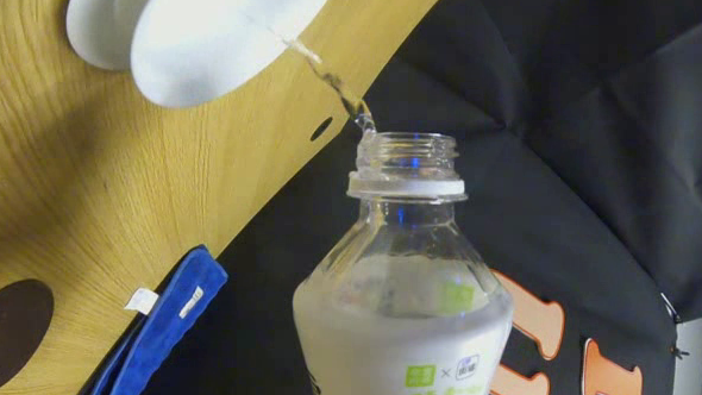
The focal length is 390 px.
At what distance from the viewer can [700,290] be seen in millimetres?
885

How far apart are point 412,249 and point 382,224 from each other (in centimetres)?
1.1

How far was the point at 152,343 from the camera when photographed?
361mm

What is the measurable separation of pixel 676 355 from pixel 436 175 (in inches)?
58.90

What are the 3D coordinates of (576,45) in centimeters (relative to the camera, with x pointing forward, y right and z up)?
(70.6, 49.2, 43.3)

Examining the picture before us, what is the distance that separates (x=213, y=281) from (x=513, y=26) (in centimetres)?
82.2

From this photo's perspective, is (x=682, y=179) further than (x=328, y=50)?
Yes

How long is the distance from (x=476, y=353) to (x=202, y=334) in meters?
0.517

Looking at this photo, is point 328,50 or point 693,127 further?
point 693,127

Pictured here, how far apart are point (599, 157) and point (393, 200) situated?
97.9 cm

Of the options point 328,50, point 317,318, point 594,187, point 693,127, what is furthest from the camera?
point 594,187

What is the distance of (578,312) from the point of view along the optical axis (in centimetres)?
76.1

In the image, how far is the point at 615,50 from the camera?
661 mm

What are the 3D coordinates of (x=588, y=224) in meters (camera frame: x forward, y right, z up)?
(0.919, 0.662, -0.056)

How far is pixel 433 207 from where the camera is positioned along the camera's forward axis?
0.090 meters

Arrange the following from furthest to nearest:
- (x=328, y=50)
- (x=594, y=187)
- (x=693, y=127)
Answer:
1. (x=594, y=187)
2. (x=693, y=127)
3. (x=328, y=50)

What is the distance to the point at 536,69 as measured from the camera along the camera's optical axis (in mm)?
773

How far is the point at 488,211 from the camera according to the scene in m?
0.803

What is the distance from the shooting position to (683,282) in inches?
35.92

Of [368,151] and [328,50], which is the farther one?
[328,50]

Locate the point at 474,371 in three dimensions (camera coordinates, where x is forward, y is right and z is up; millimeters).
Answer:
(75, 28, -44)

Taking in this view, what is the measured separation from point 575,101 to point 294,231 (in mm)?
724

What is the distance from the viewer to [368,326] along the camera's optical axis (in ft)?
0.242
